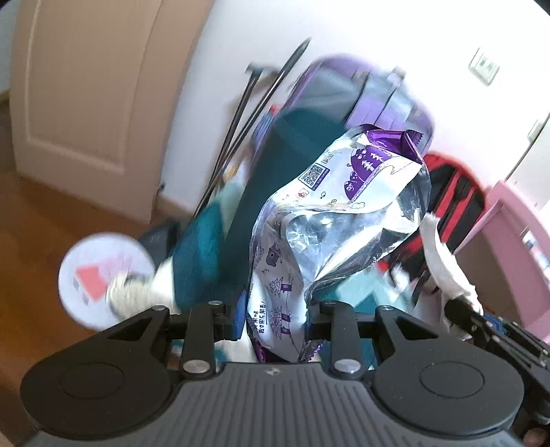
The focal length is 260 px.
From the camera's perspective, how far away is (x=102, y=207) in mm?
837

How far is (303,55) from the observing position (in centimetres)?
54.1

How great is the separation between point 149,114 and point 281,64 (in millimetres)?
385

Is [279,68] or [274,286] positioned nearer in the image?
[274,286]

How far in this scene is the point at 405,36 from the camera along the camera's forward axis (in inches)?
17.27

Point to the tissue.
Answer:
(443, 261)

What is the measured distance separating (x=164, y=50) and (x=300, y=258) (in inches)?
26.21

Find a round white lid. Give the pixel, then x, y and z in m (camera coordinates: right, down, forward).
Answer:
(102, 271), at (-0.422, 0.111, 0.537)

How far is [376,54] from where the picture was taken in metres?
0.492

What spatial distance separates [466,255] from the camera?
2.373 ft

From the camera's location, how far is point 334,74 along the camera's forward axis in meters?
0.414

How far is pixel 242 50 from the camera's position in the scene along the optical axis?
564 mm

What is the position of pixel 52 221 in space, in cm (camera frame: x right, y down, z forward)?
(-82.2, -2.3, 70.1)

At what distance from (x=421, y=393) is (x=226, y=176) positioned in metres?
0.716

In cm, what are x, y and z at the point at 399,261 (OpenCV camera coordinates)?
(34.9, 9.2, 64.1)

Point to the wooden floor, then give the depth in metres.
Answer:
[51, 213], 0.717 metres

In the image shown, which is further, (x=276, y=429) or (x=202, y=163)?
(x=202, y=163)

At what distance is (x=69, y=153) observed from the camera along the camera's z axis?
0.672m

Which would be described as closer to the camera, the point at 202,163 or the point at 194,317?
the point at 194,317

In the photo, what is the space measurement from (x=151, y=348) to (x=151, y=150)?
2.475 feet

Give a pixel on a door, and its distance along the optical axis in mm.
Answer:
(89, 86), 529 mm
